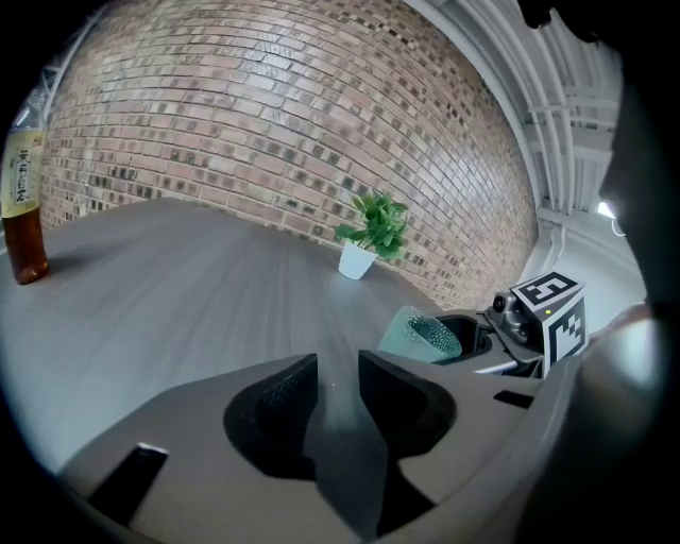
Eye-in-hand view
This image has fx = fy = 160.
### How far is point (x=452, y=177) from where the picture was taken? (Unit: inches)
29.4 in

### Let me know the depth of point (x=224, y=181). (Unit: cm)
48.7 cm

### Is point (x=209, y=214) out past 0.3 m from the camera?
yep

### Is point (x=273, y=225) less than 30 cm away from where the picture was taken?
nope

